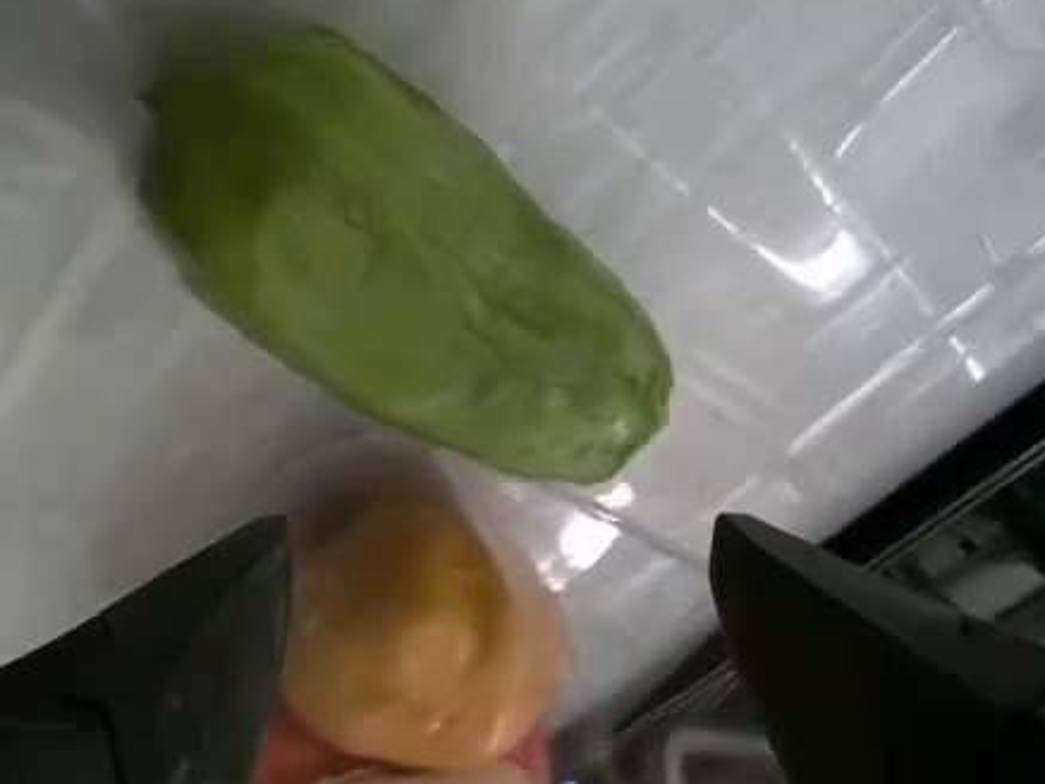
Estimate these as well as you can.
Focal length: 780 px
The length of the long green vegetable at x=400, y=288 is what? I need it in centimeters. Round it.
Probably 10 cm.

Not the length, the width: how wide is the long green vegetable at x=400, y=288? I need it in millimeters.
I'd say 43 mm.

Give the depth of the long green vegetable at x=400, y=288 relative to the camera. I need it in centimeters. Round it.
Around 10 cm.

